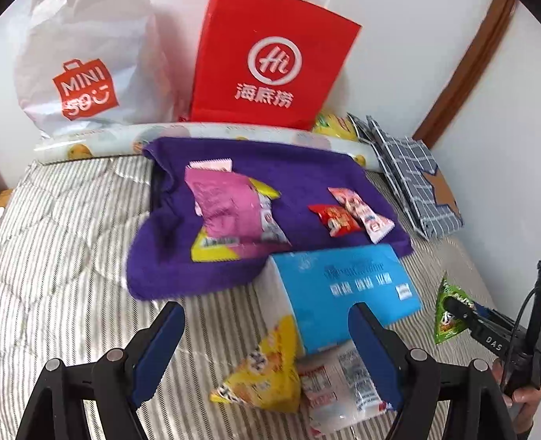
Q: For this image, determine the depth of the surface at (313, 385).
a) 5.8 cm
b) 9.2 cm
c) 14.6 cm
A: c
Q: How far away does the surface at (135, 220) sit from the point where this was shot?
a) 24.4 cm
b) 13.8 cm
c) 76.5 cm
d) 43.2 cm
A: a
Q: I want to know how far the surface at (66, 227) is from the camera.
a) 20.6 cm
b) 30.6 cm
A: a
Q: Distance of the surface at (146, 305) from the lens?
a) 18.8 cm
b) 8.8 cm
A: a
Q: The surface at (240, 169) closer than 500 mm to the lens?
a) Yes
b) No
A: a
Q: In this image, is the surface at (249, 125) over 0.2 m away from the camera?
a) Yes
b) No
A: a
